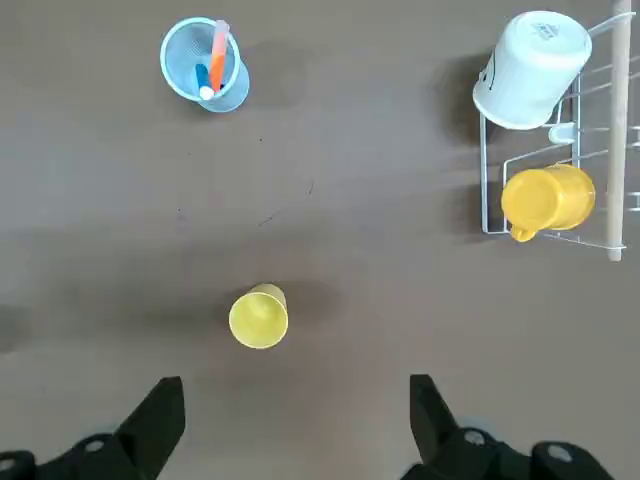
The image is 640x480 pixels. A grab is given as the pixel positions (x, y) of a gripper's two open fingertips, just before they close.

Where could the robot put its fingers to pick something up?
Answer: [[549, 238], [557, 157]]

